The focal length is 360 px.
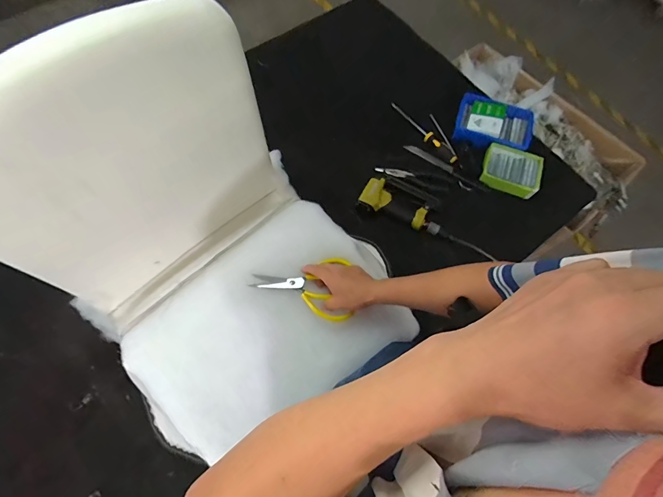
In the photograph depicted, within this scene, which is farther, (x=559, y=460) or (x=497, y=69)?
(x=497, y=69)

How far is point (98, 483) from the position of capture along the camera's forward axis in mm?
703

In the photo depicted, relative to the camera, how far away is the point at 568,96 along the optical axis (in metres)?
2.244

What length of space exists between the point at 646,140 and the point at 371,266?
2299 mm

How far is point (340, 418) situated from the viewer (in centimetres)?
23.5

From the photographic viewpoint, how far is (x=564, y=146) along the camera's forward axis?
1289 mm

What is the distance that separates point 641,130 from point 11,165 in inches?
110.61

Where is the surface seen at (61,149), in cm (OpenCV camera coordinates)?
(-38.1, -14.0, 50.9)

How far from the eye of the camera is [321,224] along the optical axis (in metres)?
0.770

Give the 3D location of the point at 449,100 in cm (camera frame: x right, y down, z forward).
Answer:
(33.5, -42.4, 102.9)

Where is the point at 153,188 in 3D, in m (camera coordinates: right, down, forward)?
(-0.335, -0.113, 0.680)

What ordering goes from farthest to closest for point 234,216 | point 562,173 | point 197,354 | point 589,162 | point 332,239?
1. point 589,162
2. point 562,173
3. point 234,216
4. point 332,239
5. point 197,354

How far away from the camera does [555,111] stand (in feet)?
4.347

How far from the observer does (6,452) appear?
714 mm

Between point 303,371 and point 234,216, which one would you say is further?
point 234,216

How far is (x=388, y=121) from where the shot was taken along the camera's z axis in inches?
41.39

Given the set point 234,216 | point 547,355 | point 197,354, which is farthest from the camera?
point 234,216

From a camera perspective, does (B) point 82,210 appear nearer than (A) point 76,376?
Yes

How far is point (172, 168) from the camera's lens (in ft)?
2.241

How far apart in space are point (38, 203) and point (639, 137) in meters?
2.814

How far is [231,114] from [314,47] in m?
0.524

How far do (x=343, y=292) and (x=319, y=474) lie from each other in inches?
17.36

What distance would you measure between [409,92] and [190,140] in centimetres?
65.4
